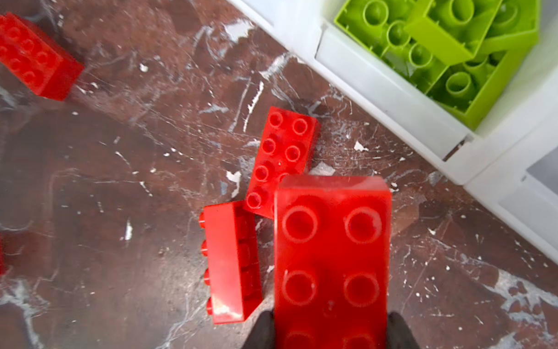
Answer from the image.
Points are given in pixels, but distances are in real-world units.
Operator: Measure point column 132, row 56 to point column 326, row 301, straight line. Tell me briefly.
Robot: Estimated: 23.7 cm.
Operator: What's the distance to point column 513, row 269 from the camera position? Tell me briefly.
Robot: It's about 17.1 cm away.
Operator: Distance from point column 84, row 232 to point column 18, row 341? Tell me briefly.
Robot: The distance is about 9.1 cm.
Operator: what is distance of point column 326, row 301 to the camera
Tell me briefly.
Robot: Somewhere near 8.5 cm.
